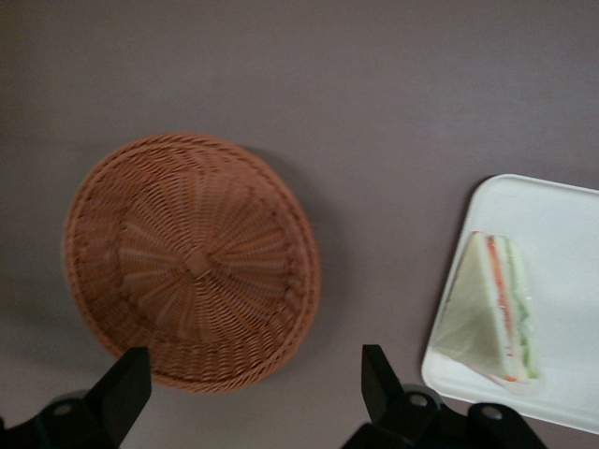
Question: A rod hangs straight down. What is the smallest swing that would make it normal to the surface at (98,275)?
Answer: About 60 degrees

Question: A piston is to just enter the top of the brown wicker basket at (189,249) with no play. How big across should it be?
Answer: About 11 inches

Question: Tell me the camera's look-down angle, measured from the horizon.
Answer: About 76 degrees

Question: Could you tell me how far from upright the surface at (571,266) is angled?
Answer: About 90 degrees

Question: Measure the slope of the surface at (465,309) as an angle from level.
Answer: About 77 degrees

